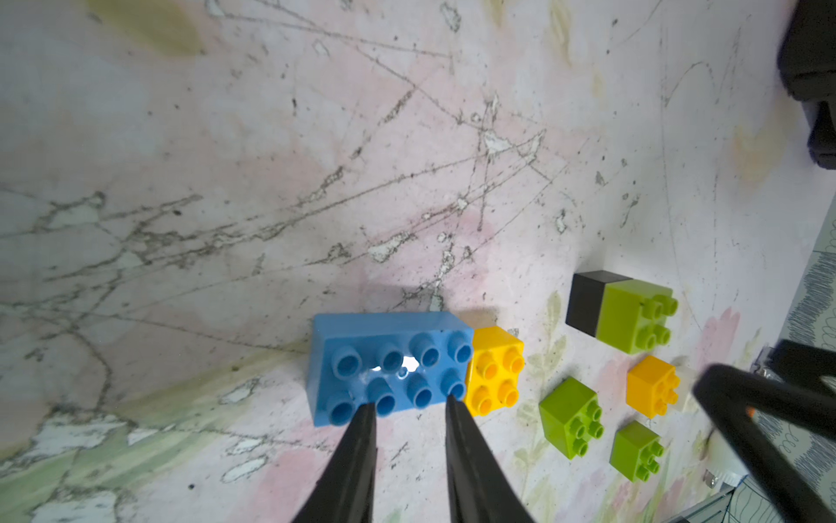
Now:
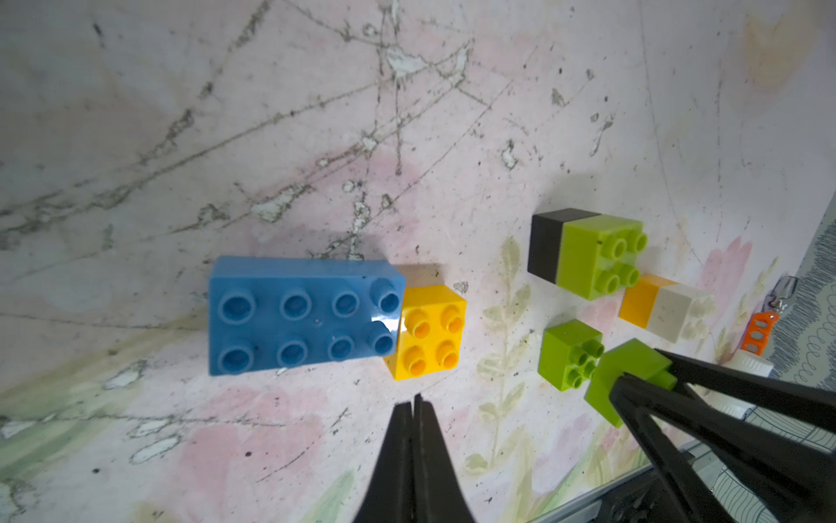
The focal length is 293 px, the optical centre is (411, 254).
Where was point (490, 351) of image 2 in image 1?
[529, 396]
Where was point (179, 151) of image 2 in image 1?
[327, 198]
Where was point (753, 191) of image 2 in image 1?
[740, 267]
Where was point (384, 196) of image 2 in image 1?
[466, 248]
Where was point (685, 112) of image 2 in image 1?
[690, 197]
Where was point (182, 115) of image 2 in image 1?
[335, 170]
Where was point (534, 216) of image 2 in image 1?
[575, 275]
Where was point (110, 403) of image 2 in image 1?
[221, 418]
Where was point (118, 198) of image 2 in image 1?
[274, 233]
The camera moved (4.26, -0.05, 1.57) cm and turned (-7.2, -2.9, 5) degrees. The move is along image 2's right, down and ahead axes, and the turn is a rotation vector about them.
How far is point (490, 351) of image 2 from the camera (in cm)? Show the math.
Match in image 1: (529, 396)
Lens distortion: small, but non-square pixels can throw off triangulation
Depth ≈ 17.2 cm
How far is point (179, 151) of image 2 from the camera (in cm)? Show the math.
Match in image 1: (327, 198)
Lens distortion: small
Corrected for the turn = (327, 198) rotated by (7.2, 2.9, -5) degrees = (334, 167)
Parallax in x = 334 - 179 = 155 px
Pixels from centre = 334 - 411 = -77 px
Depth = (focal length × move right - pixels from centre × move ahead) / parallax = (293 × 4.26 - (-77) × 1.57) / 155 = (1248.18 - (-120.89)) / 155 = 1369.07 / 155 = 8.8 cm
